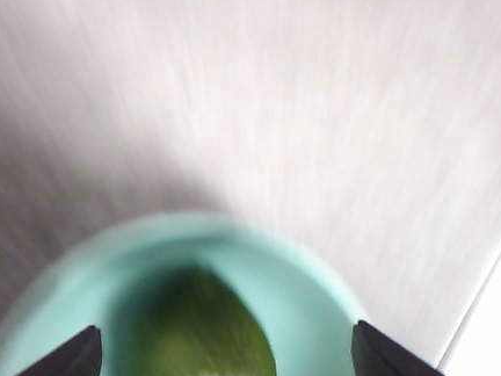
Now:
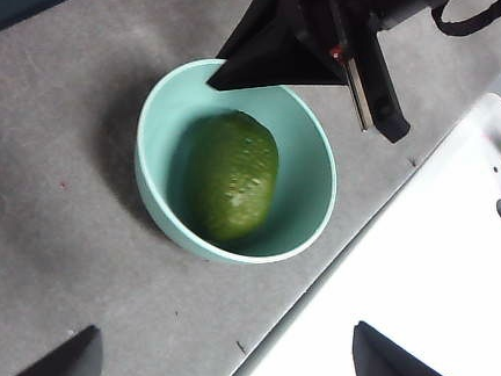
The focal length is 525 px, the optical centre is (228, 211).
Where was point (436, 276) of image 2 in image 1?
out of view
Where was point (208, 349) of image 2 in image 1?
out of view
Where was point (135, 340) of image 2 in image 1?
out of view
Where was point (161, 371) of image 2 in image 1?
out of view
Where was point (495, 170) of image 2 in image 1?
out of view
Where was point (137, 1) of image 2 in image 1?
out of view
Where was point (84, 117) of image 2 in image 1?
out of view
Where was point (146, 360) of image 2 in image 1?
out of view
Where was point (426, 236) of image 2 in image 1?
out of view
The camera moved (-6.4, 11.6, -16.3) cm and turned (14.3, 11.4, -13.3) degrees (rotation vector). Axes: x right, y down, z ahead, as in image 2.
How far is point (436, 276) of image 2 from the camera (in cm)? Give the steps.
In image 1: out of view, so can't triangulate
Depth by eye ≈ 41.1 cm
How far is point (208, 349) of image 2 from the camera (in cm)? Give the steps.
In image 1: out of view, so can't triangulate
Depth by eye ≈ 30.9 cm
